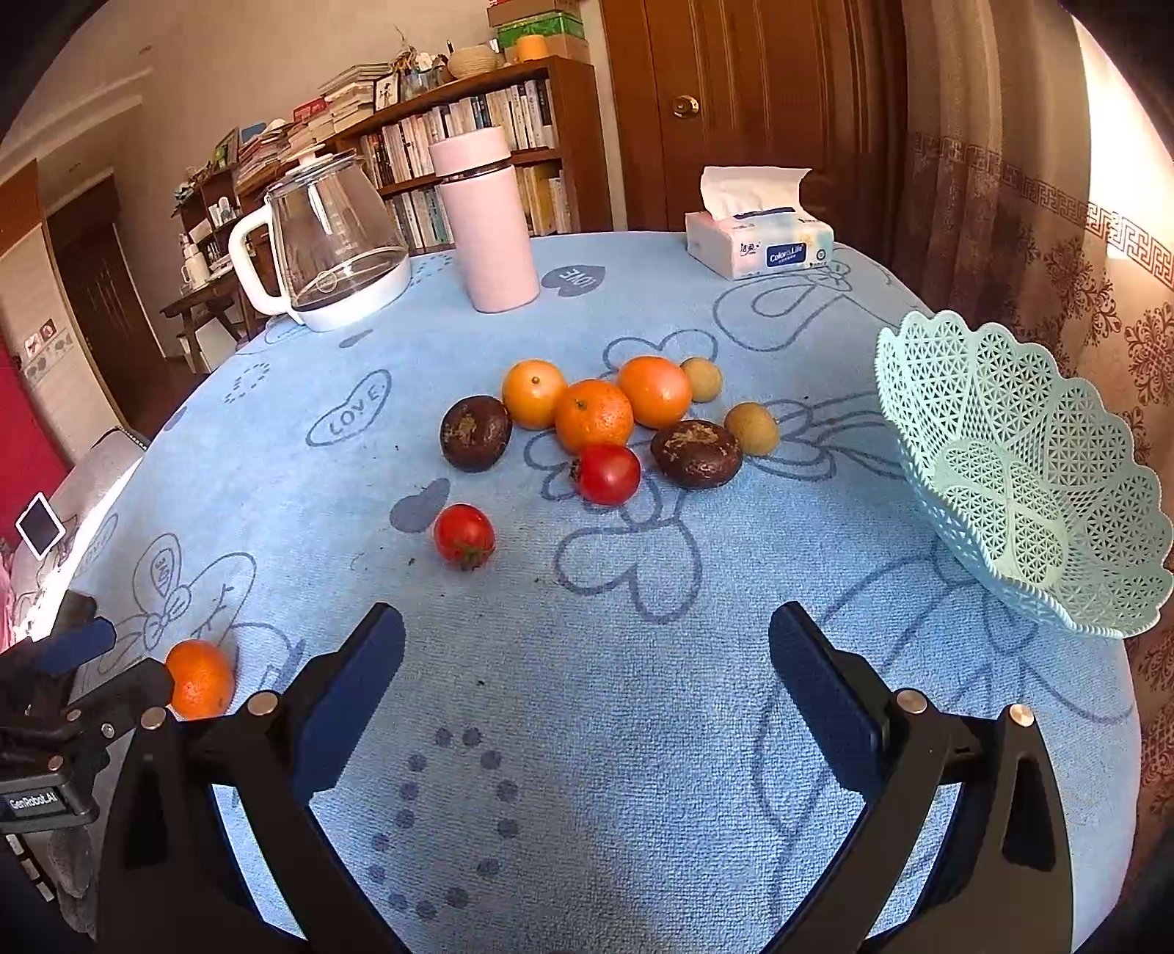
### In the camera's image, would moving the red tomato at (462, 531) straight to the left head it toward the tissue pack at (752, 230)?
No.

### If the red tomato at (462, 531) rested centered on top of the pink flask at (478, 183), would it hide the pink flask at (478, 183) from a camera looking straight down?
No.

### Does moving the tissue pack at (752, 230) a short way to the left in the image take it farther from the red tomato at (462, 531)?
No.

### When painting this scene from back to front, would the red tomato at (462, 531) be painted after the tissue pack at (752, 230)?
Yes.

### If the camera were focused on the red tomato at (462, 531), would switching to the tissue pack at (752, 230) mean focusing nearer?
No.

